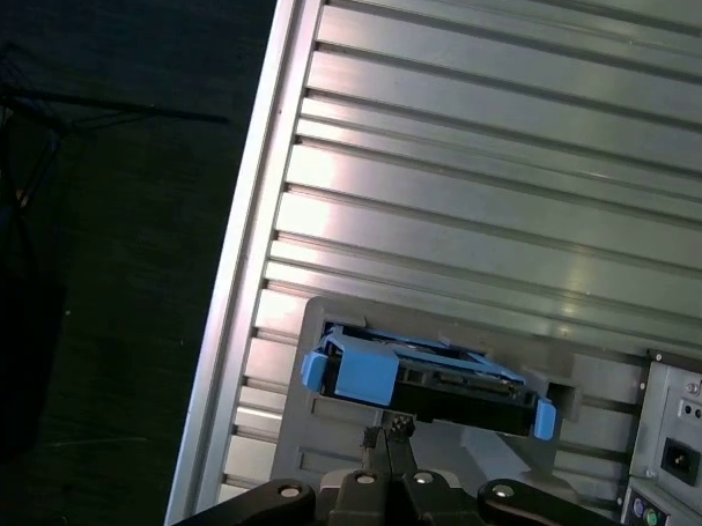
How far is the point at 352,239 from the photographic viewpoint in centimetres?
36.9

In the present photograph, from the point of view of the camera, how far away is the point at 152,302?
1187mm

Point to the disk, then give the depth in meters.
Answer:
(434, 382), 0.212 meters

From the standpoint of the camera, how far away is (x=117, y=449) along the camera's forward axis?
116.8cm

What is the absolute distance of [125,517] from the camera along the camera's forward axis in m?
1.16

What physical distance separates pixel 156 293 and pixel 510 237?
40.91 inches

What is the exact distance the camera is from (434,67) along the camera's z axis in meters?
0.37

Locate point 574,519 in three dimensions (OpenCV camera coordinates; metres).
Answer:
(0.048, 0.056, 0.097)

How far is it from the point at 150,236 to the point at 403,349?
1090 mm

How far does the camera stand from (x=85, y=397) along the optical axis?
46.25 inches

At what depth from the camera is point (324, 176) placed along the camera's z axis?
0.37 m

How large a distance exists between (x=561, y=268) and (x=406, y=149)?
0.16 metres

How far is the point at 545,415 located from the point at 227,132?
1.16 meters

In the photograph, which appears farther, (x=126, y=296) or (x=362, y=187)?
(x=126, y=296)

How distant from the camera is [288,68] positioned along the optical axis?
0.38 m

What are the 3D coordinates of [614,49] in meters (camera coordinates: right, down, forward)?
(0.218, -0.177, 0.372)

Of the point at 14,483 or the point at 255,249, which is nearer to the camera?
the point at 255,249
